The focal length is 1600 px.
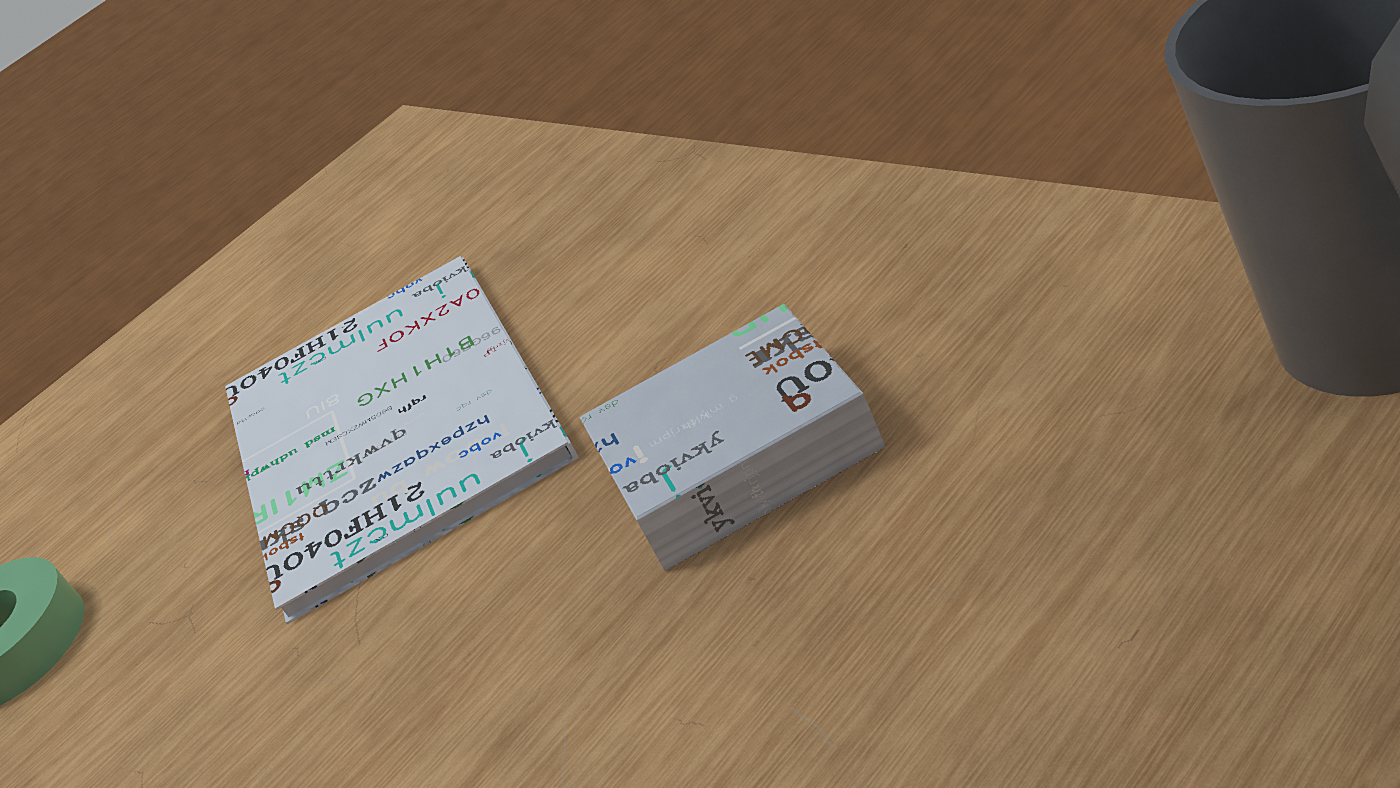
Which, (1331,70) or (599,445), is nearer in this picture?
(1331,70)

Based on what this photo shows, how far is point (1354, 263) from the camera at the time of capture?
0.45m

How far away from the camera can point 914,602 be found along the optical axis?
0.49 metres

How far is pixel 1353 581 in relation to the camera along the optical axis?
1.425 feet

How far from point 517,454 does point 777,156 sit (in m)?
0.21

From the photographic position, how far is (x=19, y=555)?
0.72 metres

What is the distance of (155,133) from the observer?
3.73m

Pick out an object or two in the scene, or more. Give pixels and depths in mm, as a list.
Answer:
- box (731,434): 545 mm

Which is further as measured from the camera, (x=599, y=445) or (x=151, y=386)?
(x=151, y=386)

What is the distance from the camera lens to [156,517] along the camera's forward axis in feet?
2.29

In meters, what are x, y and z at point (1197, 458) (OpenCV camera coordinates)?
(0.153, 0.020, 0.491)

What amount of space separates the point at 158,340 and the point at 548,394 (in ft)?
0.94

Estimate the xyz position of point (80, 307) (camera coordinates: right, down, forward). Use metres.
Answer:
(-1.206, -0.168, 3.112)

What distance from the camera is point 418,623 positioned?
573 millimetres

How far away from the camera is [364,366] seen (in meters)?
0.71

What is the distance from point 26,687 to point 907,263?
1.271 ft

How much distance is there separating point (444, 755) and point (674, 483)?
11.6 centimetres

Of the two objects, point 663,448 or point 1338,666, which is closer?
point 1338,666
